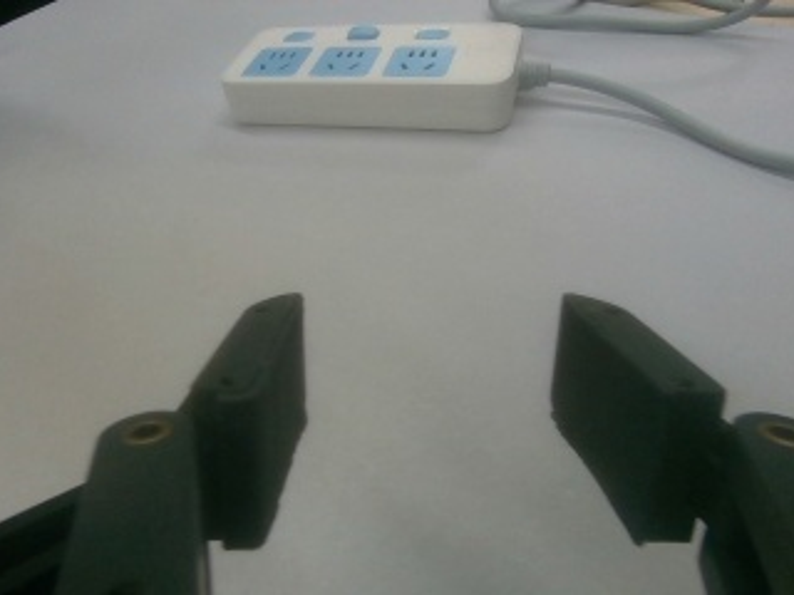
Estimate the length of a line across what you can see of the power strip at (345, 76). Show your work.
Physical size ~ 16.4 cm
Endpoints: (224, 76), (517, 76)
Size in pixels = 517 - 224 = 293 px
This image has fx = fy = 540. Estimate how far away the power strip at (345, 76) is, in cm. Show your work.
Depth = focal length * physical size / size in pixels = 540 * 16.4 / 293 = 30.2 cm
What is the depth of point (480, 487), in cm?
16.6
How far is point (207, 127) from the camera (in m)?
0.33
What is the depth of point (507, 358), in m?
0.20
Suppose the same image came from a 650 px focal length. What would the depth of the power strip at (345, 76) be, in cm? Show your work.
Depth = focal length * physical size / size in pixels = 650 * 16.4 / 293 = 36.4 cm
